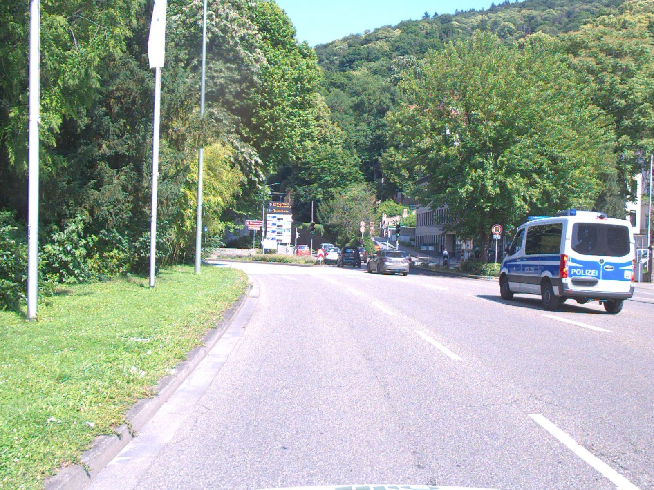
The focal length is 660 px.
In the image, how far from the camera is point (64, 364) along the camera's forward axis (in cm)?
720

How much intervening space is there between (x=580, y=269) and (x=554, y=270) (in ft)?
2.34

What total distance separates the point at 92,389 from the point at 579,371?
5.62 metres

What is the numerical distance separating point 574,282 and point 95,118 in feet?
43.3

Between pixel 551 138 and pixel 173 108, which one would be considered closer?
pixel 173 108

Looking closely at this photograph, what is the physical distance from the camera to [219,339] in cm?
1050

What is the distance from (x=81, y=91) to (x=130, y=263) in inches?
336

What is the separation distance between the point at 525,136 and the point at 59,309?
35087 mm

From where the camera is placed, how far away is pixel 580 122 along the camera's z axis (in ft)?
139

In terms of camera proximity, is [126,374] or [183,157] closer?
[126,374]

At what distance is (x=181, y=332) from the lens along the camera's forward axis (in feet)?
32.9

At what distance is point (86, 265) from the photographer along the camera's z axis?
18.7 m

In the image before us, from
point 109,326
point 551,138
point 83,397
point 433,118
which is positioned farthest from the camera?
point 433,118

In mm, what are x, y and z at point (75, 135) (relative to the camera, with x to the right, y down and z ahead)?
(-7141, -2969, 19055)

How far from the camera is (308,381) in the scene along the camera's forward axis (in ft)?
24.8

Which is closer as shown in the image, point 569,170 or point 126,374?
point 126,374

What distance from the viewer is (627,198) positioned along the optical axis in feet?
200

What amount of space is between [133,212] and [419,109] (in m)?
26.9

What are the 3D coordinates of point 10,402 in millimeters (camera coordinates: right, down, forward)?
(-2573, 1222, 5490)

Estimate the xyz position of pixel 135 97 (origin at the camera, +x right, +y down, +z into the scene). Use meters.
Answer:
(-5.52, -4.05, 19.23)

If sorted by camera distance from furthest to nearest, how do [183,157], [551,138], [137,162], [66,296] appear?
[551,138]
[183,157]
[137,162]
[66,296]

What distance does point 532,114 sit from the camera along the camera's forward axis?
3747cm

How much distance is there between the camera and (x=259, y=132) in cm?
7008
